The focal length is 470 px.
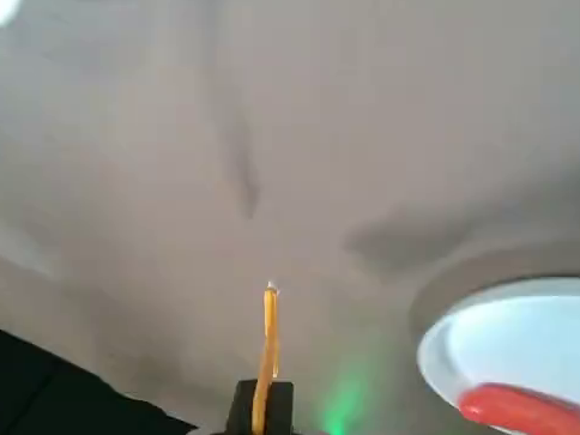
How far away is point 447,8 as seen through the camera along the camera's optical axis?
17.1 centimetres

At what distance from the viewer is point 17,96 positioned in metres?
0.291

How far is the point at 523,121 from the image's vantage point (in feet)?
0.623

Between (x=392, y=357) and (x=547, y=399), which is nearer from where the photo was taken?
(x=547, y=399)

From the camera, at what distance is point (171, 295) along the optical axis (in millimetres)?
412

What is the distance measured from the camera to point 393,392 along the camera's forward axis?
40.0 cm

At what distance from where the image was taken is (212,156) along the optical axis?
0.269 m

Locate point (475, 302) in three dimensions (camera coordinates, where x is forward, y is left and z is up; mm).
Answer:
(255, -103, -48)

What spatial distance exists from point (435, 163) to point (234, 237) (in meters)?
0.151

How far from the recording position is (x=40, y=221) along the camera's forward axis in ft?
1.304

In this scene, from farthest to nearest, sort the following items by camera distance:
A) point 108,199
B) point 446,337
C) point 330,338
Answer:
point 330,338, point 108,199, point 446,337

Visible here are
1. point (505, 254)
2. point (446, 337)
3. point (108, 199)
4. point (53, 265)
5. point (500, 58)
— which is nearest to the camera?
point (500, 58)

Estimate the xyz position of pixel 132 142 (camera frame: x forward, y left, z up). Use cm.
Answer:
(28.4, 9.5, 4.6)

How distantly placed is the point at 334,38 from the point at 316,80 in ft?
0.071

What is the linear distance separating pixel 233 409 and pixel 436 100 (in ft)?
0.481

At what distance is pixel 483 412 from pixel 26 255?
1.429ft

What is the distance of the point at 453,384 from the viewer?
32.6 centimetres

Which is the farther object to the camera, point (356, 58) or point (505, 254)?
point (505, 254)

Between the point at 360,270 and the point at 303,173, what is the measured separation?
3.16 inches

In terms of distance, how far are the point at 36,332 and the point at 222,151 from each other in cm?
52.4

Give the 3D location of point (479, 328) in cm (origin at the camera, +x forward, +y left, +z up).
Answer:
(29.0, -12.1, -7.1)

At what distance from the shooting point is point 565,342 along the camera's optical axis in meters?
0.270

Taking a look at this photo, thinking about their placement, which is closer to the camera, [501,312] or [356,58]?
[356,58]
